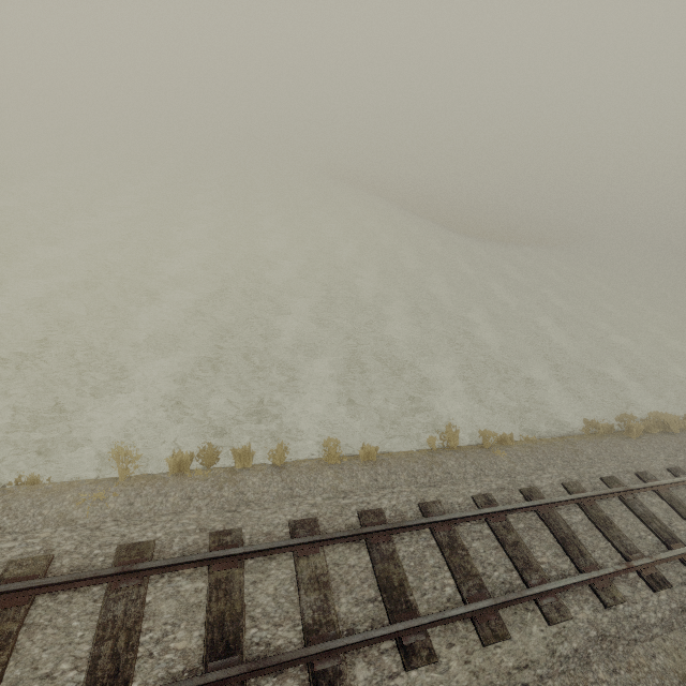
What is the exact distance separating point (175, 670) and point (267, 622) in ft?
4.19

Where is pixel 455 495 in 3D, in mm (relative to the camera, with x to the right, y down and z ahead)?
(2584, 3524, 7914)

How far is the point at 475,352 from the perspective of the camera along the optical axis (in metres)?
16.0

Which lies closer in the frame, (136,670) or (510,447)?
(136,670)

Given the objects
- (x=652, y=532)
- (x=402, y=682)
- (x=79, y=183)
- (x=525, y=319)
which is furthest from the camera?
(x=79, y=183)

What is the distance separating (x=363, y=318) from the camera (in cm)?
1655

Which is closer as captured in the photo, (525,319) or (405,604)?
(405,604)

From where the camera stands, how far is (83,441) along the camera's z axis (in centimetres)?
830

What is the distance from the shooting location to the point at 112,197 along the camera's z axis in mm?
24797

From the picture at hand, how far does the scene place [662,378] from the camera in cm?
1767

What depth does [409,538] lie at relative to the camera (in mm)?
6832

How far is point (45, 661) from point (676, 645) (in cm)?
1028

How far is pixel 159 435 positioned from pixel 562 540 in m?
9.77

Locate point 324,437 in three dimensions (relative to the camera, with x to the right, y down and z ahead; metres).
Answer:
(-0.54, 2.71, 9.79)

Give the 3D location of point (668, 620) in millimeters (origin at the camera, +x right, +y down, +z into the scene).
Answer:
(6276, 5345, 6617)

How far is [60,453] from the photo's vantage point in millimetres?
7930

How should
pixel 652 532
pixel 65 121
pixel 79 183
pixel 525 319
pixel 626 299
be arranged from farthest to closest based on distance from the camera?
1. pixel 65 121
2. pixel 626 299
3. pixel 79 183
4. pixel 525 319
5. pixel 652 532

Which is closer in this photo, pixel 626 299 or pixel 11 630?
pixel 11 630
